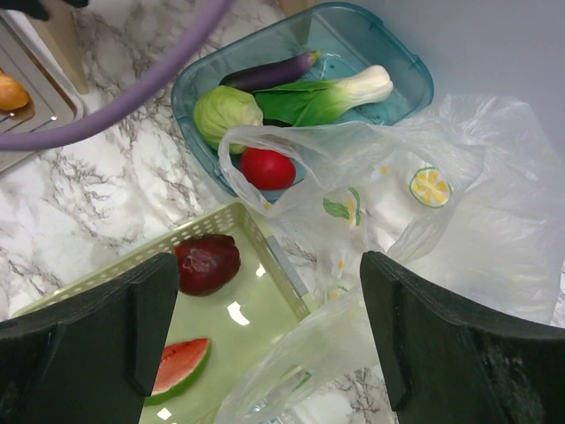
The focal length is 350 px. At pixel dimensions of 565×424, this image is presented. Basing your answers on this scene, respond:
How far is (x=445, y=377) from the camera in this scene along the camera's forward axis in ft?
0.262

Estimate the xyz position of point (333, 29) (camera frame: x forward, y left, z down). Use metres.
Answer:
(0.608, -0.090, -0.319)

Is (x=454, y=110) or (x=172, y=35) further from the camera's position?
(x=172, y=35)

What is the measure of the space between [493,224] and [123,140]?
51.0 cm

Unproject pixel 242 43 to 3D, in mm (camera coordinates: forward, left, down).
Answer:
(522, 59, -253)

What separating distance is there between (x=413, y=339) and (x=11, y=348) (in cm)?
9.3

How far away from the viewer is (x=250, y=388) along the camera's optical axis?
1.035 feet

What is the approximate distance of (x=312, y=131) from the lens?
0.992 ft

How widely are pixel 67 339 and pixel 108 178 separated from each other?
19.57 inches

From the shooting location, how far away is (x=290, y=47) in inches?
23.55

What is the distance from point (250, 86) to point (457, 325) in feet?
1.679

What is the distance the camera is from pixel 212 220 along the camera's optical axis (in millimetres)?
438

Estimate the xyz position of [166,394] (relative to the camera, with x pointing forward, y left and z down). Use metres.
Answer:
(0.390, 0.131, 0.206)

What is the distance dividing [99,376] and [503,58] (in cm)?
53.9

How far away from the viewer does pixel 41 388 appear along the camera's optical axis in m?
0.066

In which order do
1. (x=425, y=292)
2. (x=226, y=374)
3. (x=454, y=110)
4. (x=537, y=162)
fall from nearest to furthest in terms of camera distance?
(x=425, y=292) < (x=537, y=162) < (x=454, y=110) < (x=226, y=374)

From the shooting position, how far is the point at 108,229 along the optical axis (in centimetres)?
49.0

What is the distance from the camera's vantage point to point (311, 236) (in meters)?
0.503

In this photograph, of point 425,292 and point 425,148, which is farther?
point 425,148

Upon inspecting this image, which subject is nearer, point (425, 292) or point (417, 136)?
point (425, 292)

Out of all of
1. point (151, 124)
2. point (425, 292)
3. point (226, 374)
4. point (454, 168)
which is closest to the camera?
point (425, 292)

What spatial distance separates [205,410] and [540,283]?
15.63 inches

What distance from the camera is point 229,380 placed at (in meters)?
0.431
